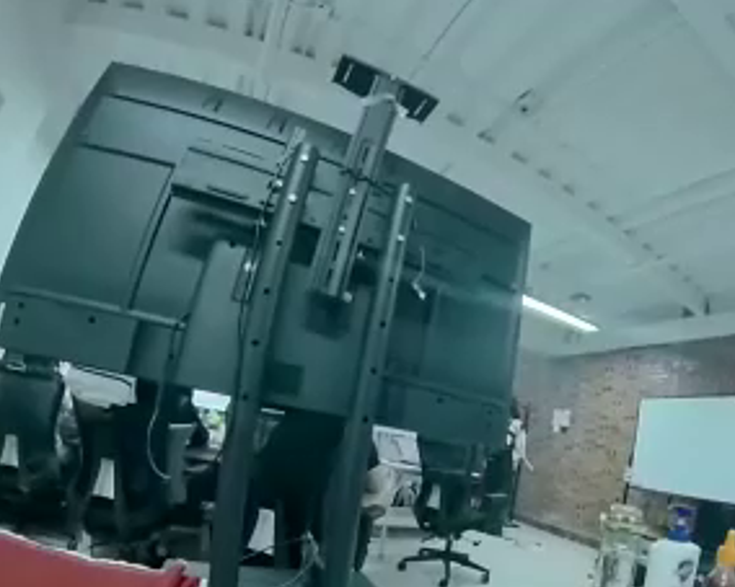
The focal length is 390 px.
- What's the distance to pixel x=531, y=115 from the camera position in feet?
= 7.7
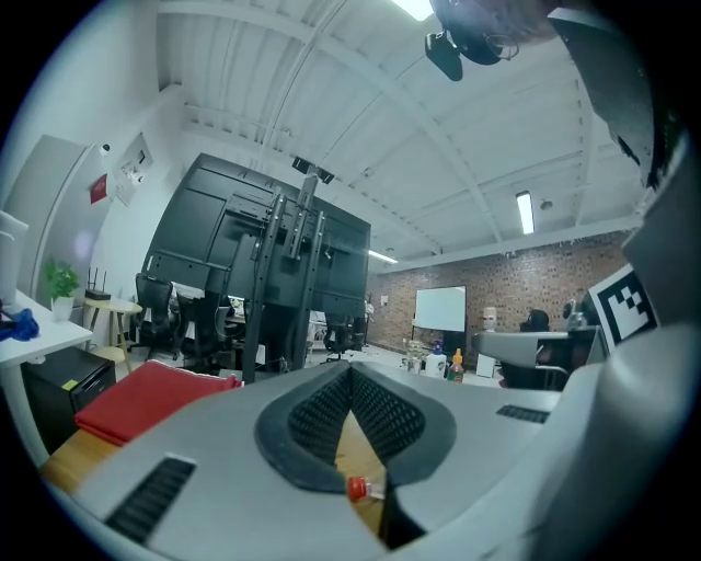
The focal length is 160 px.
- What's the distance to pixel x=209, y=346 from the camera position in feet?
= 4.2
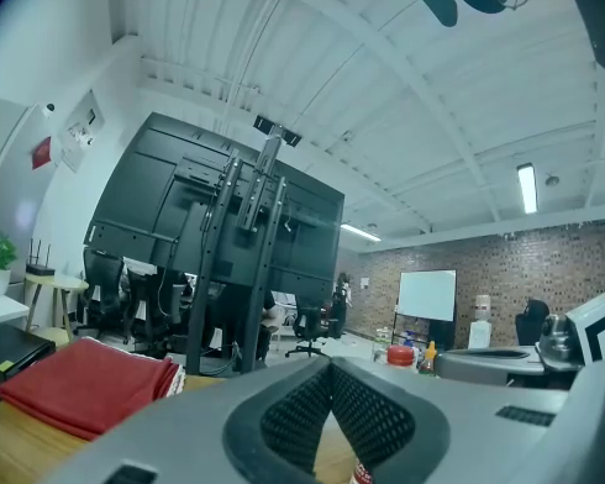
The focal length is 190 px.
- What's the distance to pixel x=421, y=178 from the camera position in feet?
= 8.5
